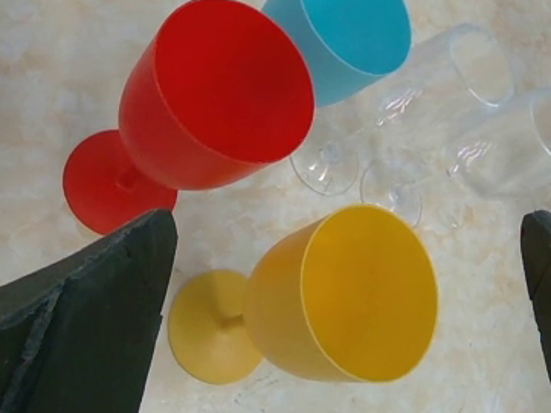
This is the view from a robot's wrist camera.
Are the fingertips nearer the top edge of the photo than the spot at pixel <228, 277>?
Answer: yes
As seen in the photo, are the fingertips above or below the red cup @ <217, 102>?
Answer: below
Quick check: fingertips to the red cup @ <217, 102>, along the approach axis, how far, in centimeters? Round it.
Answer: 15 cm
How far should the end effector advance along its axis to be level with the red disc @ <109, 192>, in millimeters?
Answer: 141 mm
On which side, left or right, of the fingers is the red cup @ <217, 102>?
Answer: left
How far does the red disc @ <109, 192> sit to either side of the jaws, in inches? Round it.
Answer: 6 in left
